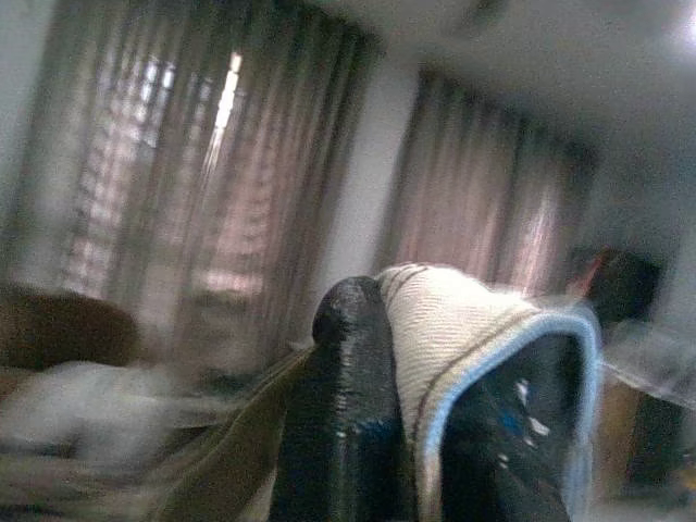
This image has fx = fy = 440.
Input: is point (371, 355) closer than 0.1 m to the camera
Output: yep
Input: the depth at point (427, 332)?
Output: ~0.072 m
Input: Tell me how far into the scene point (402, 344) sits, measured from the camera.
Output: ~0.072 m
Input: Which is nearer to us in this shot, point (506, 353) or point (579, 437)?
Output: point (506, 353)
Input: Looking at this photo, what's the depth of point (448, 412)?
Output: ~0.060 m
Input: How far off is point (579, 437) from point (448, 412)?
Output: ~0.046 m
